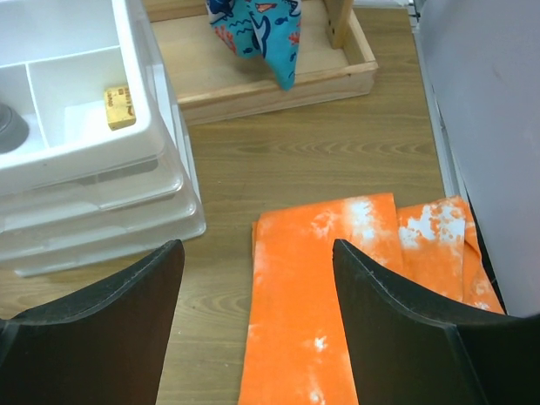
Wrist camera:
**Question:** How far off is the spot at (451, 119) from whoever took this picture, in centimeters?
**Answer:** 55.0 centimeters.

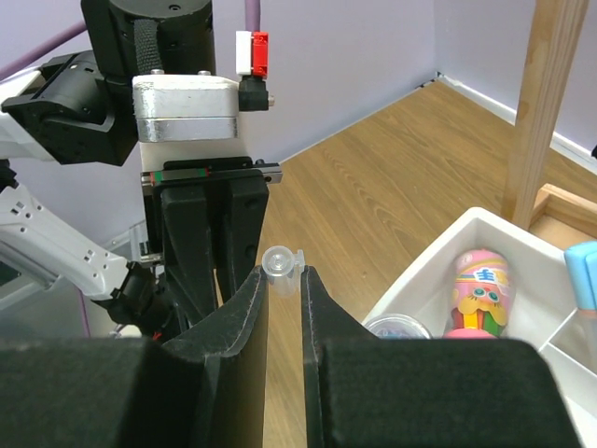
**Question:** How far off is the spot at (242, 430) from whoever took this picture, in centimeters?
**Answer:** 7.6 centimeters.

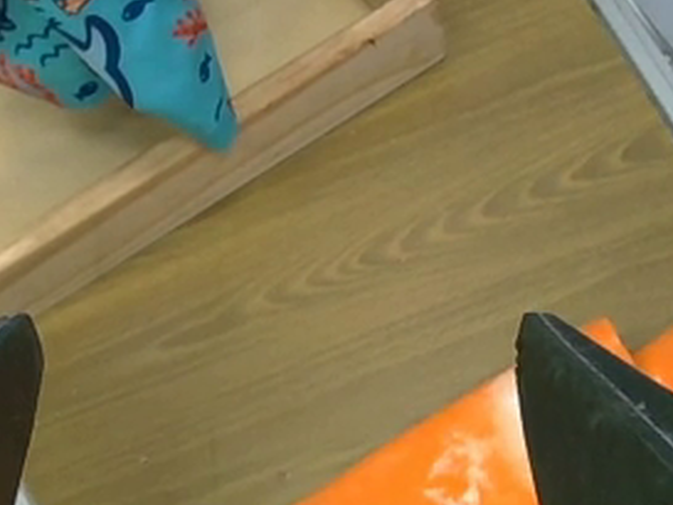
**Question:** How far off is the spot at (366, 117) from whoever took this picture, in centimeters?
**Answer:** 53.2 centimeters.

